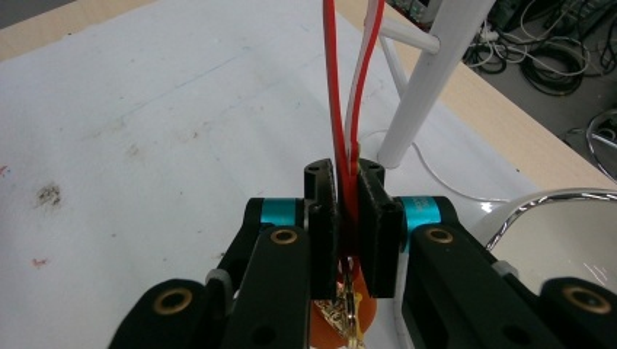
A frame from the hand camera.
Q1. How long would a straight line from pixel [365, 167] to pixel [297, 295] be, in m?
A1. Pixel [365, 167] and pixel [297, 295] sit about 0.062 metres from each other.

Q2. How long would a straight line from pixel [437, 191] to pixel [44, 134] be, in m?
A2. Pixel [437, 191] and pixel [44, 134] sit about 0.349 metres from each other.

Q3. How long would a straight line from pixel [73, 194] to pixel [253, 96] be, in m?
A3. Pixel [73, 194] and pixel [253, 96] sit about 0.175 metres from each other.

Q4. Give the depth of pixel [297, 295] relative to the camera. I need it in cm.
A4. Relative to the camera, pixel [297, 295] sits at a depth of 5.3 centimetres.

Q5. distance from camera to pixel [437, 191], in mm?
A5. Along the camera's viewing axis, pixel [437, 191] is 255 millimetres out.

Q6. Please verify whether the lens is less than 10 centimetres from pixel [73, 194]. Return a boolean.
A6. False

